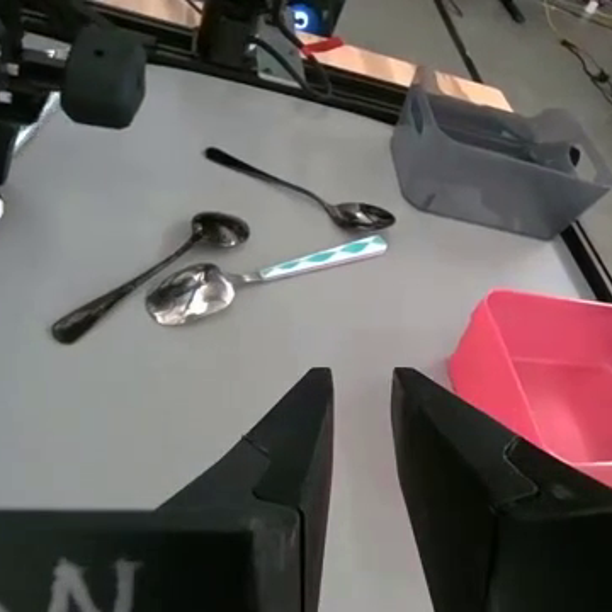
**Question:** If someone meant to list the thin handle seen at 77,322 and the silver spoon seen at 194,294 from left to right but mistakenly went right to left, which would they name first, the silver spoon seen at 194,294 or the thin handle seen at 77,322?
A: the silver spoon
B: the thin handle
**Answer:** A

**Question:** Which edge of the image, left or right, is the silver spoon seen at 194,294 closer to than the gripper is?
A: left
B: right
**Answer:** A

**Question:** If the patterned teal-and-white handle seen at 368,247 and the thin handle seen at 77,322 were packed in a box in reverse order from how the photo shows them, which side would the patterned teal-and-white handle seen at 368,247 be on, left or right?
A: right
B: left
**Answer:** B

